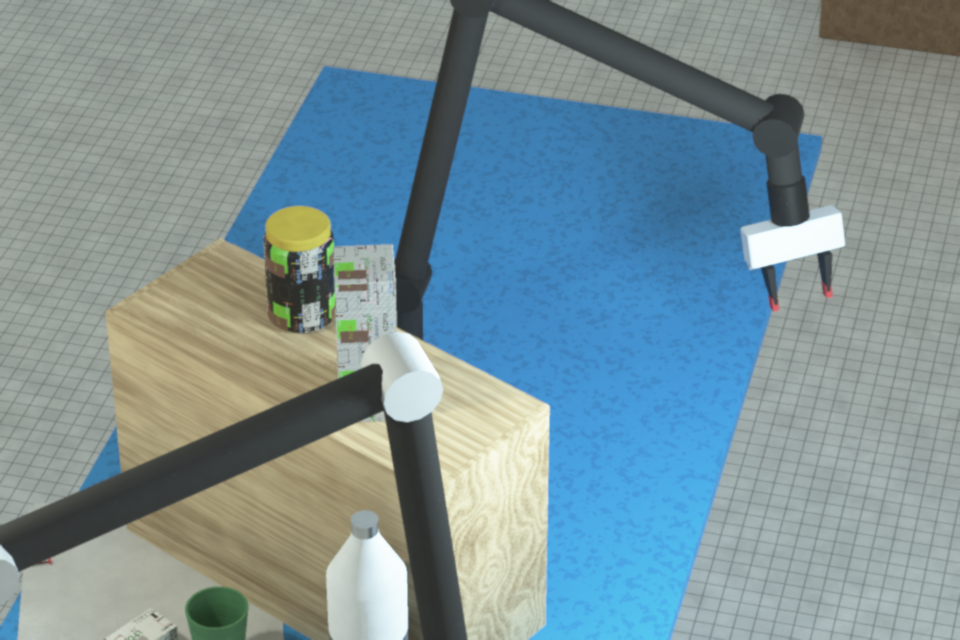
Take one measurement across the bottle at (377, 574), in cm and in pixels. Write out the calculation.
True size ≈ 8.7 cm
Opposite edges: (326, 576), (406, 574)
Apparent size = sqrt((406 - 326)^2 + (576 - 574)^2) = 80 px
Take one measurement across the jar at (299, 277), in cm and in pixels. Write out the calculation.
True size ≈ 14.6 cm
Opposite edges: (297, 206), (301, 332)
Apparent size = sqrt((301 - 297)^2 + (332 - 206)^2) = 126 px
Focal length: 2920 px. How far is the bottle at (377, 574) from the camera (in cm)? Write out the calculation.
Distance from the camera = focal length * true size / apparent size = 2920 * 8.7 / 80 = 317.5 cm
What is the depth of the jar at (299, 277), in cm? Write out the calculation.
Distance from the camera = focal length * true size / apparent size = 2920 * 14.6 / 126 = 338.3 cm
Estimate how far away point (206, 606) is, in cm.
339.5
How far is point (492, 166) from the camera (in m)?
4.26
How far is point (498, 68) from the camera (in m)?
5.88
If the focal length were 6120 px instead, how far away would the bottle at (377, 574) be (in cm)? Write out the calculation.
Distance from the camera = focal length * true size / apparent size = 6120 * 8.7 / 80 = 665.5 cm
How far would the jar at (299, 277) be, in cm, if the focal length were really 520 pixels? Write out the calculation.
Distance from the camera = focal length * true size / apparent size = 520 * 14.6 / 126 = 60.3 cm
